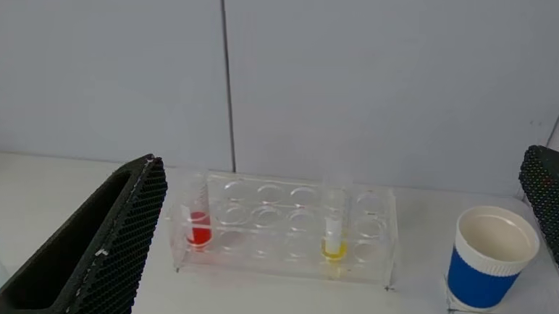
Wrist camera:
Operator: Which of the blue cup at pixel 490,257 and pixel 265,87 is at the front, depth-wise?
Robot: The closer one is the blue cup at pixel 490,257.
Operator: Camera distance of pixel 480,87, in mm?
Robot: Pixel 480,87 sits about 536 millimetres away.
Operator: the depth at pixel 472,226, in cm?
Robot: It's 45.3 centimetres away.
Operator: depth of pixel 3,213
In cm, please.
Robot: The depth is 59.3 centimetres.
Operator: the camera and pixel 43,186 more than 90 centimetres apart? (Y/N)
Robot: N.
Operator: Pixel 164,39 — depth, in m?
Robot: That's 0.557 metres.
